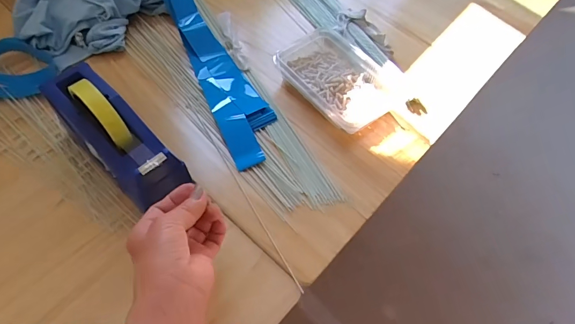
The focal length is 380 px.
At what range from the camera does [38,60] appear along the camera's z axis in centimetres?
59.6

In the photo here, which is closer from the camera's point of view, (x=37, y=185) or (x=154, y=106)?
(x=37, y=185)

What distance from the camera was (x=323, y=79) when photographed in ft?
1.856

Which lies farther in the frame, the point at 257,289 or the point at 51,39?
the point at 51,39

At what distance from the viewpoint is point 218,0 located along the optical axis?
700 millimetres

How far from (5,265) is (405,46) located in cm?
65.4

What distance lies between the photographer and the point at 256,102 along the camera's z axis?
0.553 m

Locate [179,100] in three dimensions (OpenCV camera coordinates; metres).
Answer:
(-0.160, -0.092, 0.559)

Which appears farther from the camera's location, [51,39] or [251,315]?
[51,39]

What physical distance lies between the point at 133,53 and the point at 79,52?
8.4 centimetres

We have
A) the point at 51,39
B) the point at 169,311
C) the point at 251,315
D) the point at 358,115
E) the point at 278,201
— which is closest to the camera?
the point at 169,311

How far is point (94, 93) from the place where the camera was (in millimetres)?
416

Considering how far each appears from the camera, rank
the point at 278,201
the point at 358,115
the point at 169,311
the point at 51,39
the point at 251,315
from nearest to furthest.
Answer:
the point at 169,311 → the point at 251,315 → the point at 278,201 → the point at 358,115 → the point at 51,39

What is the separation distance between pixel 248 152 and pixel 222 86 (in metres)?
0.126

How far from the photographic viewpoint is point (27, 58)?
595mm

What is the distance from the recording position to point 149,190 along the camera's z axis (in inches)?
16.26

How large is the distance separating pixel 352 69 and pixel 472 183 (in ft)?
2.854

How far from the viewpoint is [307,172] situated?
51.0 cm

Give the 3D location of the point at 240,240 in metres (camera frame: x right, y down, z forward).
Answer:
(-0.058, 0.096, 0.459)

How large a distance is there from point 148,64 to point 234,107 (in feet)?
0.569

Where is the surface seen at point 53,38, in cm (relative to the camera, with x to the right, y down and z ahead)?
(-37.0, -19.6, 59.6)

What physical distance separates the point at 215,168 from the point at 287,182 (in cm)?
9.8

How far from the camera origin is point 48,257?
1.457 ft
